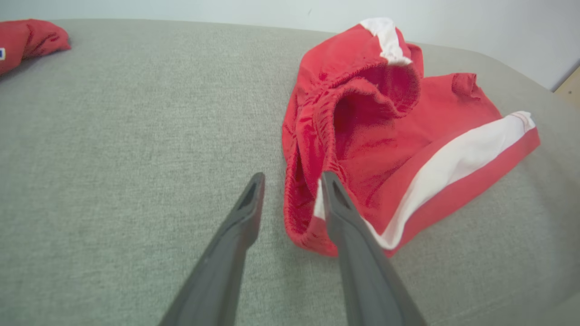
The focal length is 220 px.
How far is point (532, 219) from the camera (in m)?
0.180
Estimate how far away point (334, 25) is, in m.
0.562
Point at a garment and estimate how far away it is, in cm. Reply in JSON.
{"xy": [415, 141], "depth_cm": 20.6}
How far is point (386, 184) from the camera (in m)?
0.170
